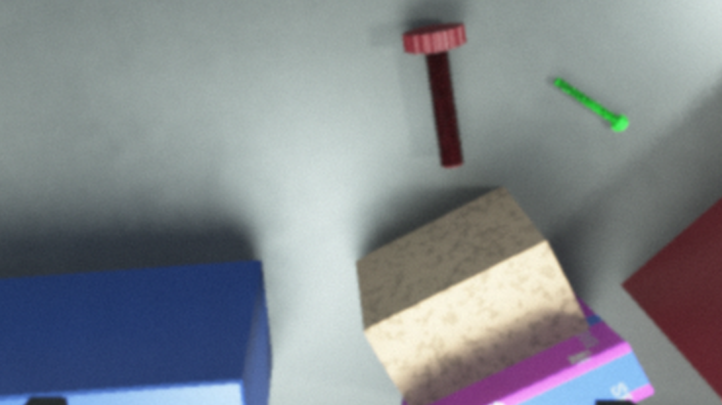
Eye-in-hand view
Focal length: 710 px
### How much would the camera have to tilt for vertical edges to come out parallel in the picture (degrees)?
69°

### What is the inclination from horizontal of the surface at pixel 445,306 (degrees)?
1°

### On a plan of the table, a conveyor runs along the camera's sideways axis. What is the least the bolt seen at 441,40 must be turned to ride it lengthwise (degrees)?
80°

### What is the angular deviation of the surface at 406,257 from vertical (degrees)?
0°

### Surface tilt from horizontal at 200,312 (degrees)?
90°

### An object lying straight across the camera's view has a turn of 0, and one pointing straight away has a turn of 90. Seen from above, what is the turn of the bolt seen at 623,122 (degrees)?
33°

